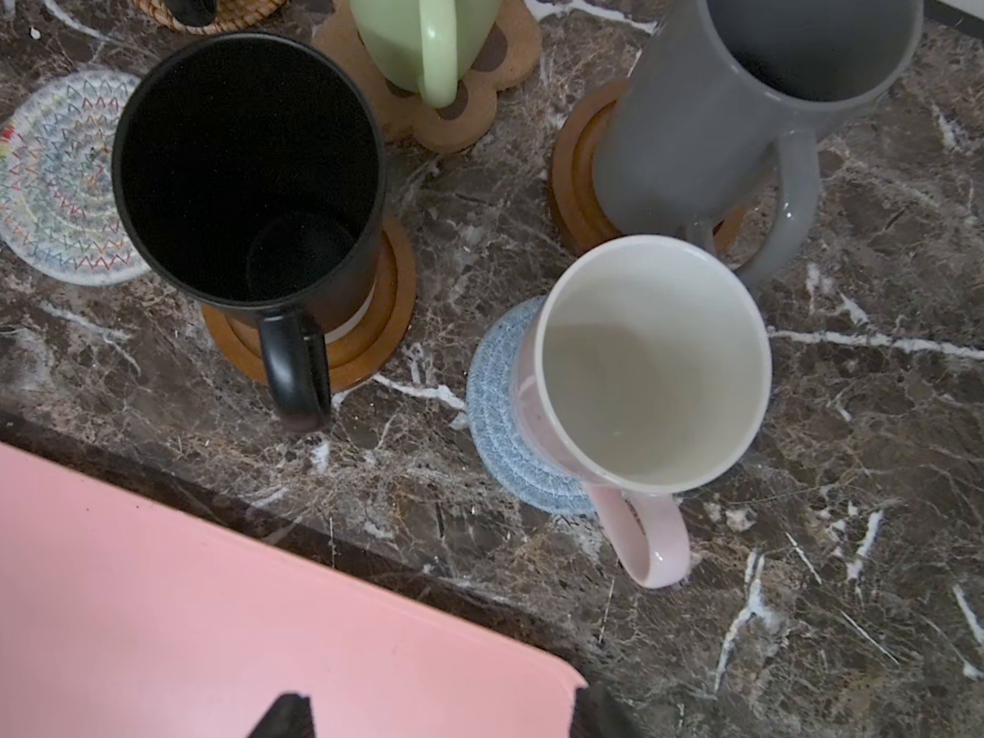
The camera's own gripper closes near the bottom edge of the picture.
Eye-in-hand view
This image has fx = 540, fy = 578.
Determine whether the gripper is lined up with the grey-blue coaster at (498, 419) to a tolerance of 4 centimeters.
no

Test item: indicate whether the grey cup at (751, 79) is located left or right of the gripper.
right

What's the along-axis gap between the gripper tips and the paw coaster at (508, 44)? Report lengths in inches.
11.5 inches

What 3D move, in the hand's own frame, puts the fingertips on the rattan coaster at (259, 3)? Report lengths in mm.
left: 98 millimeters, then up: 143 millimeters, then forward: 299 millimeters

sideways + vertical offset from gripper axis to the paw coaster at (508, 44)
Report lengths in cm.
right: 4.0 centimeters, then up: 12.4 centimeters

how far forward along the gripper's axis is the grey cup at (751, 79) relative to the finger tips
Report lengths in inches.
5.6 inches

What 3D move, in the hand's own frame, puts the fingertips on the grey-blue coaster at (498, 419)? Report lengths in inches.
right: 1.2 inches, then down: 1.6 inches, then forward: 7.3 inches

